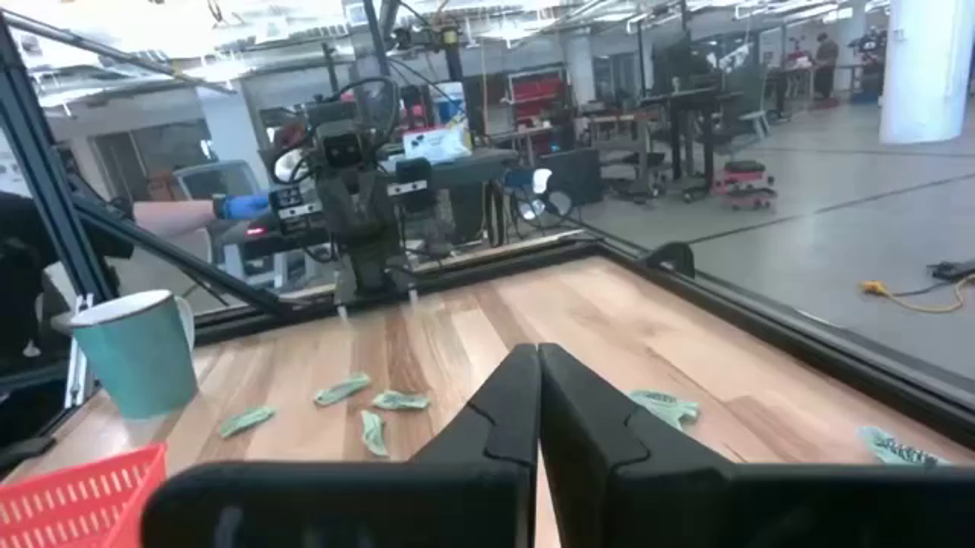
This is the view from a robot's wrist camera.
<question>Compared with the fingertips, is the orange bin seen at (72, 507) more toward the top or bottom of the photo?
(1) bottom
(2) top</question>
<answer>1</answer>
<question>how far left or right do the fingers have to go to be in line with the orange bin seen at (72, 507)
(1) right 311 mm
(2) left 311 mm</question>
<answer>2</answer>
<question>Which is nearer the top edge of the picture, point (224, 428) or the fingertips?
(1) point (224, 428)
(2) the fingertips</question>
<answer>2</answer>
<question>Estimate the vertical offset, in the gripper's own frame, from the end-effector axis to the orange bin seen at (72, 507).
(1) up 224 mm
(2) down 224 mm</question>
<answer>2</answer>
